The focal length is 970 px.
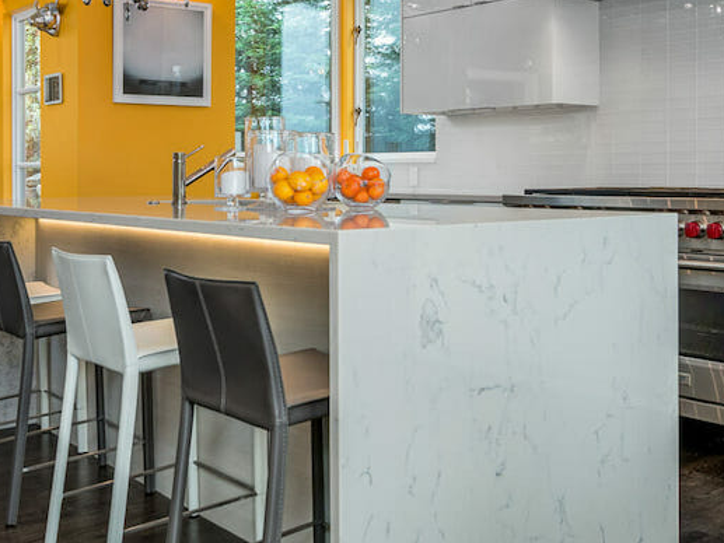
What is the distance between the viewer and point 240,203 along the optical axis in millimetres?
3107

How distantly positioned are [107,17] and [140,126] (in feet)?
2.22

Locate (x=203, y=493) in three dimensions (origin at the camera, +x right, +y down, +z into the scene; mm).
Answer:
(-487, 677, 3045)

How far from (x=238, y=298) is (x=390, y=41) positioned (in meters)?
4.87

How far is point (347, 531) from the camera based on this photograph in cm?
182

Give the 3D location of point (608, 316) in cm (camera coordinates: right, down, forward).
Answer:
(58, 10, 229)

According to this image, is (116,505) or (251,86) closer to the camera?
(116,505)

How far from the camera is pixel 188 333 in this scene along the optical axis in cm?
212

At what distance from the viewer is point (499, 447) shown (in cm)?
207

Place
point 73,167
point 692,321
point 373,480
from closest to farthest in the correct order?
point 373,480
point 692,321
point 73,167

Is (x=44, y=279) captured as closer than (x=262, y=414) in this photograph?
No

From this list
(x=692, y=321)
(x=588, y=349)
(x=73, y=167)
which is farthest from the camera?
(x=73, y=167)

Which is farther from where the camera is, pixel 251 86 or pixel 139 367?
pixel 251 86

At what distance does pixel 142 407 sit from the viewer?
3.14 m

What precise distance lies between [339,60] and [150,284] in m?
3.76

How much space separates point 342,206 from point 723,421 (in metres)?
1.86

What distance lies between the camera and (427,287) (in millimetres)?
1909

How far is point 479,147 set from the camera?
562 centimetres

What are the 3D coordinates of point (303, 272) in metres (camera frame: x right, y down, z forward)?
(-0.15, 0.00, 2.54)

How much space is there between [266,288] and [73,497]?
1.11 m

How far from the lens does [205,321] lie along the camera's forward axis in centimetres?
203

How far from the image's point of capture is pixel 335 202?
10.1 feet

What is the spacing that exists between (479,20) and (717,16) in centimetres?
123
